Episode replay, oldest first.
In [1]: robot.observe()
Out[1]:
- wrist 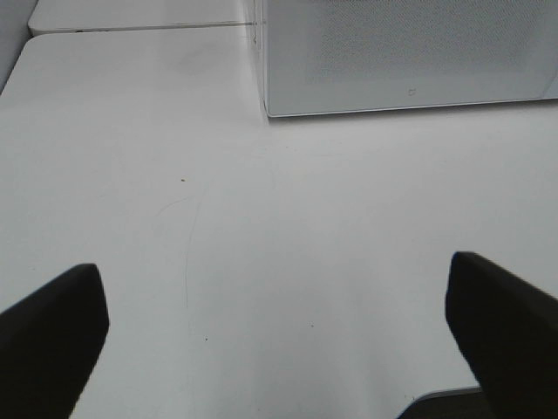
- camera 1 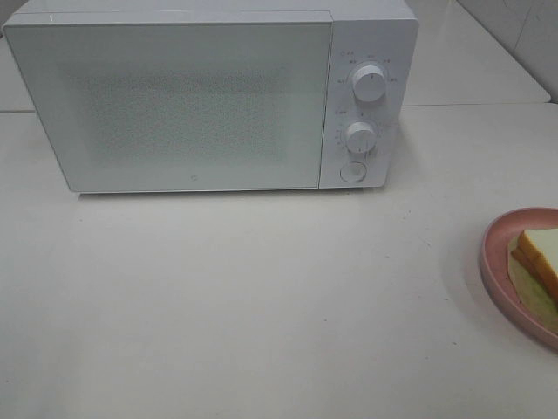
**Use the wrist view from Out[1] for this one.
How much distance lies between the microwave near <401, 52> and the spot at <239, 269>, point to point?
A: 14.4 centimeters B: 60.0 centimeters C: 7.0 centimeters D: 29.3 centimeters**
D: 29.3 centimeters

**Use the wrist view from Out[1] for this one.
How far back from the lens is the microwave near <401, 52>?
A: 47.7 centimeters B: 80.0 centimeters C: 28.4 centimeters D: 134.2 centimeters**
A: 47.7 centimeters

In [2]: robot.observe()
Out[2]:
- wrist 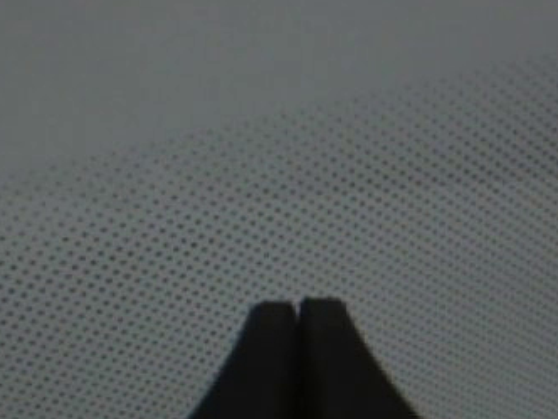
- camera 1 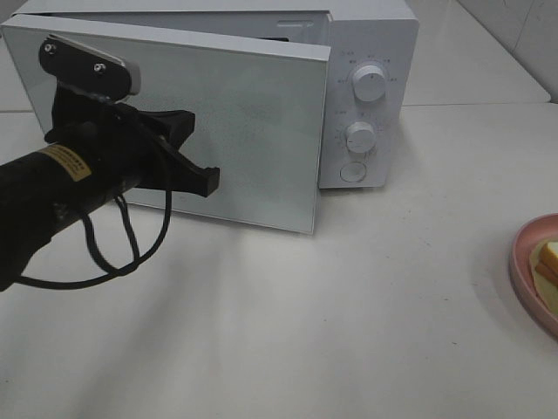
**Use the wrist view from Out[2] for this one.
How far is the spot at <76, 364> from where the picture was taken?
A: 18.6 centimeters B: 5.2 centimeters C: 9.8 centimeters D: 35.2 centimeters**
A: 18.6 centimeters

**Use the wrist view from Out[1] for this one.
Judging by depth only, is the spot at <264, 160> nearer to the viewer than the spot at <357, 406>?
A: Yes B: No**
B: No

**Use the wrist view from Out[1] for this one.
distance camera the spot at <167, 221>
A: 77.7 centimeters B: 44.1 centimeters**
B: 44.1 centimeters

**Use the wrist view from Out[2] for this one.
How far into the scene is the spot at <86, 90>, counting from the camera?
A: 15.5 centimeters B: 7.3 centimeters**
A: 15.5 centimeters

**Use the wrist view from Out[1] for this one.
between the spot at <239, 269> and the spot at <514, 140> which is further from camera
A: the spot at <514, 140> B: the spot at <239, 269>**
A: the spot at <514, 140>

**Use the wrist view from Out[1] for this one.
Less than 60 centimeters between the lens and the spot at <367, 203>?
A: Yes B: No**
A: Yes

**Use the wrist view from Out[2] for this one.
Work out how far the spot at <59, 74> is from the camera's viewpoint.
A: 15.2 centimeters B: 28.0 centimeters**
A: 15.2 centimeters

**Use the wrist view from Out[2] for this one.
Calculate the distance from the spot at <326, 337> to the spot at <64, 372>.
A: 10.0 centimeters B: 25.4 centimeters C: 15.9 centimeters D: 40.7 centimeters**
A: 10.0 centimeters

